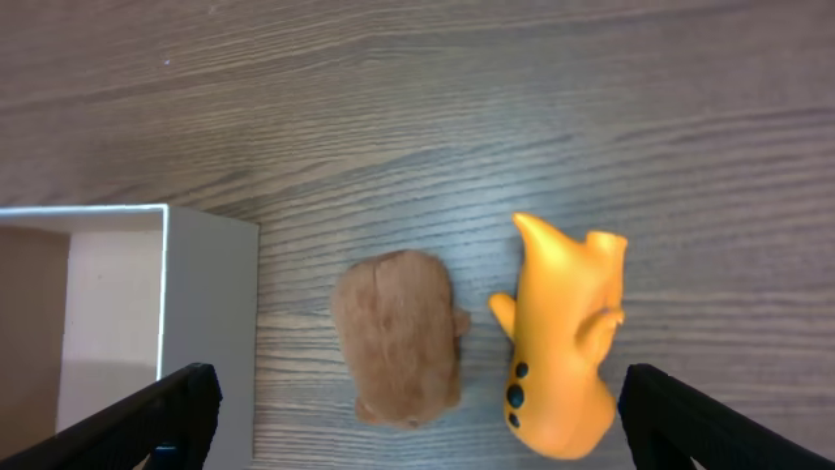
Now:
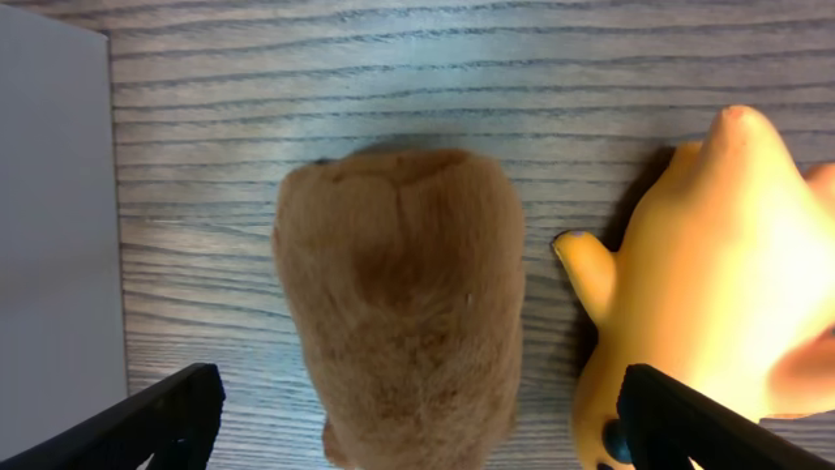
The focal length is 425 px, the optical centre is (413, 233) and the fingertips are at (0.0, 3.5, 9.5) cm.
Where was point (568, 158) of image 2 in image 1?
[486, 253]
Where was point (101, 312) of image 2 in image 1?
[241, 366]
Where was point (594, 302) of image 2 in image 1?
[508, 329]
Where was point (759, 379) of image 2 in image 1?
[571, 344]
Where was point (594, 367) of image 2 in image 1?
[512, 367]
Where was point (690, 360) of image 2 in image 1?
[541, 341]
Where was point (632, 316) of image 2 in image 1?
[519, 328]
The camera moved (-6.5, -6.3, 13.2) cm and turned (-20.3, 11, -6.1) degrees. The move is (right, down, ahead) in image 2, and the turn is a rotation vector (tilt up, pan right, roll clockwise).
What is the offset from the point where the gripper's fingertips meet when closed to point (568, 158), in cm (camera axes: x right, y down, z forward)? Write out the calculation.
Match in image 1: (486, 253)
Lens distortion: small
With the camera's turn undone = (486, 253) rotated by (20.3, -11, 6.1) degrees = (410, 102)
Disparity in x = 410 − 568 = -158 px
Pixels from centre = 410 − 413 = -3 px
Depth = (focal length × move right − pixels from centre × move ahead) ÷ disparity = (425 × (-6.5) − (-3) × 13.2) ÷ (-158) = (-2762.5 − (-39.6)) ÷ (-158) = -2722.9 ÷ (-158) = 17.2 cm
Right of the camera = (x − centre x) × depth ÷ focal length = (568 − 413) × 17.2 ÷ 425 = 6.3 cm
Down from the camera = (y − centre y) × depth ÷ focal length = (158 − 233) × 17.2 ÷ 425 = -3.0 cm
Offset = (right, down, depth) − fingertips = (6.3, -3.0, 17.2) − (0.0, 3.5, 9.5) = (6.3, -6.5, 7.7) cm
Between the fingers? no
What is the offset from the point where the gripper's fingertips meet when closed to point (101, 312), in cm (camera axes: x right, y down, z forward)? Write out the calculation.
Match in image 1: (241, 366)
Lens distortion: small
With the camera's turn undone = (241, 366) rotated by (20.3, -11, 6.1) degrees = (140, 192)
Disparity in y = 192 − 312 = -120 px
Pixels from centre = 192 − 233 = -41 px
Depth = (focal length × move down − pixels from centre × move ahead) ÷ disparity = (425 × (-6.3) − (-41) × 13.2) ÷ (-120) = (-2677.5 − (-541.2)) ÷ (-120) = -2136.3 ÷ (-120) = 17.8 cm
Right of the camera ≈ -13.3 cm
Down from the camera ≈ 3.4 cm
Offset = (right, down, depth) − fingertips = (-13.3, 3.4, 17.8) − (0.0, 3.5, 9.5) = (-13.3, -0.1, 8.3) cm
Between the fingers? no
